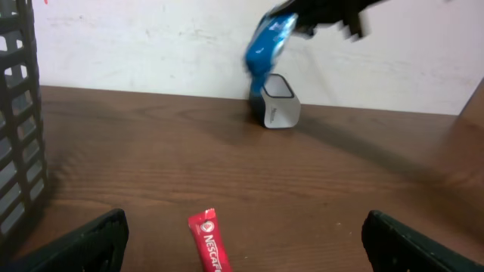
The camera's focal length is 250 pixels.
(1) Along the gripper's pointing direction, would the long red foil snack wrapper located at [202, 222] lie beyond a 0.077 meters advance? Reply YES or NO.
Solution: YES.
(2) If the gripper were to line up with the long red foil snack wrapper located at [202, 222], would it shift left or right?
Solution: Left.
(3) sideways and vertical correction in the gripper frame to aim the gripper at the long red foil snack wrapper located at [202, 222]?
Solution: Left by 0.048 meters; down by 0.144 meters.
